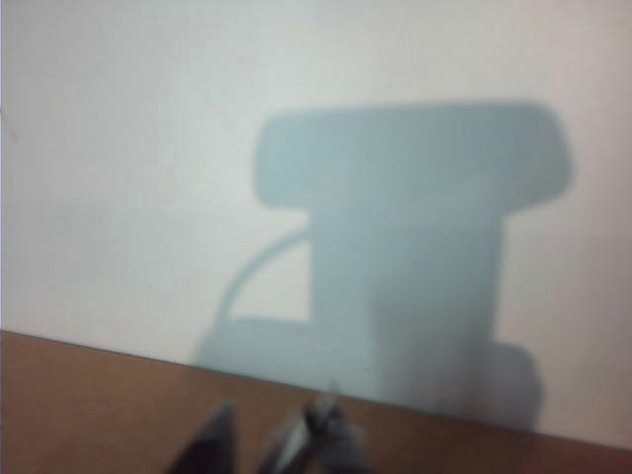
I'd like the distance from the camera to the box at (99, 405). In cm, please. 15.0 centimeters
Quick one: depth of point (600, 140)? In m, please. 0.104 meters
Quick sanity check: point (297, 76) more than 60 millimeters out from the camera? Yes
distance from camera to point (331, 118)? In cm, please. 12.5 centimeters
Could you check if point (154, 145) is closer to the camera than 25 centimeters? Yes
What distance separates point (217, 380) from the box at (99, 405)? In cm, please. 3.9 centimeters
